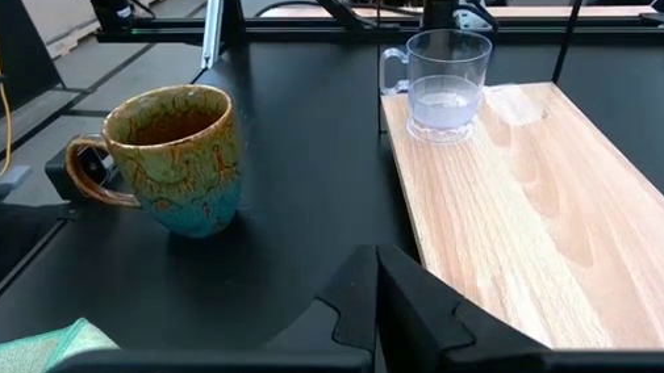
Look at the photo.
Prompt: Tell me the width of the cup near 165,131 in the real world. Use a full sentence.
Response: In reality, the cup near 165,131 is 0.146 metres wide.

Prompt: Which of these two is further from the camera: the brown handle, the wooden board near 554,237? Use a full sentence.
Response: Of the brown handle and the wooden board near 554,237, the one farther from the camera is the brown handle.

